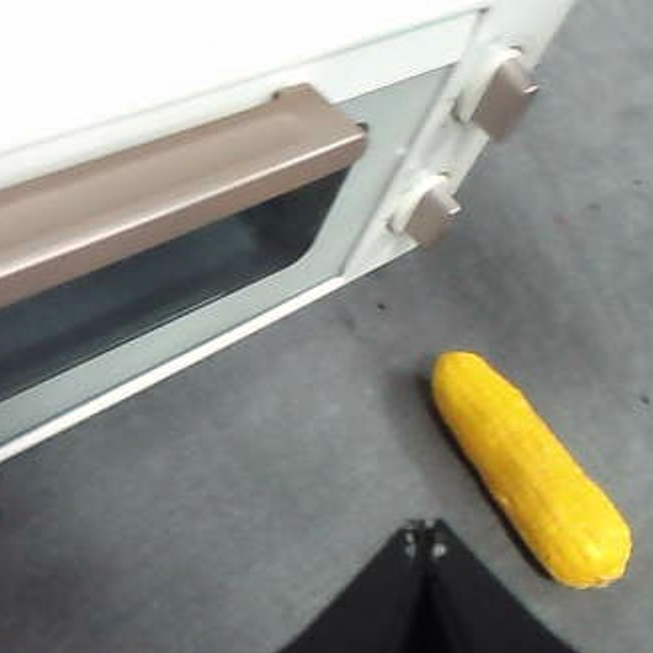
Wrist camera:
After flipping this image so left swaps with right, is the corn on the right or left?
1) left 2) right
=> 1)
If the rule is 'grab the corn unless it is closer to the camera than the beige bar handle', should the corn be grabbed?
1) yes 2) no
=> 1)
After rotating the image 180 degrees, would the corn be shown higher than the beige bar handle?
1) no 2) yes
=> 2)
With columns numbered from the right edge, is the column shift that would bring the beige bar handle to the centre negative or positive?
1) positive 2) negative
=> 2)
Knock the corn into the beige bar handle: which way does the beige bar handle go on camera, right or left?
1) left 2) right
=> 1)
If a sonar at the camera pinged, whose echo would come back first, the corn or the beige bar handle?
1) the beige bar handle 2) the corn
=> 1)
